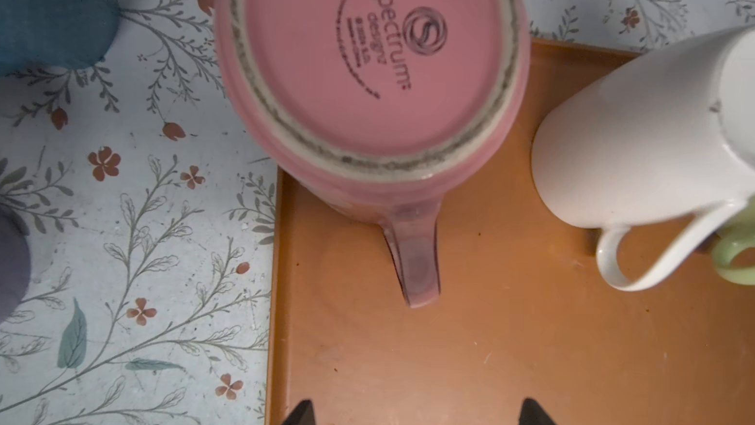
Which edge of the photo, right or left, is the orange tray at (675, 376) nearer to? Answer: right
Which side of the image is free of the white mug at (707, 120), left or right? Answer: left
